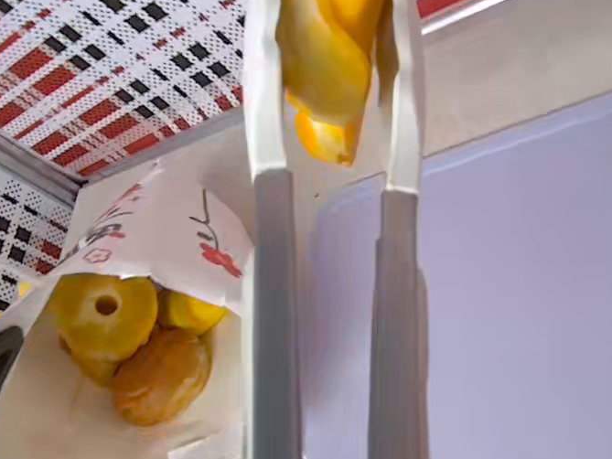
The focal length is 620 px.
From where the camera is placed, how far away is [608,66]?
48.5 centimetres

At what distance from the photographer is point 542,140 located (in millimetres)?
487

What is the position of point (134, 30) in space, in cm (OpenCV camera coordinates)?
(-19.4, -20.9, 74.3)

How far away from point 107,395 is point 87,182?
21.39 inches

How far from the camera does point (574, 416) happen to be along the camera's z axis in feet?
1.248

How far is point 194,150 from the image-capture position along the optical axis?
0.801m

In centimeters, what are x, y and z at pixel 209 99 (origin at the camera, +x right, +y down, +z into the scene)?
(-12.2, -15.4, 83.0)

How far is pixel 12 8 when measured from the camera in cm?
73.0

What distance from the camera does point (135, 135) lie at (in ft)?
2.972

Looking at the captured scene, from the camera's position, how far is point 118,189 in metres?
0.887

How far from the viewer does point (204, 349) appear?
0.585 meters

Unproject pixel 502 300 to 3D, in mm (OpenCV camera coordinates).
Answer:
(146, 50, 446)

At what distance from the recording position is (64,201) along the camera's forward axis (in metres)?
0.993
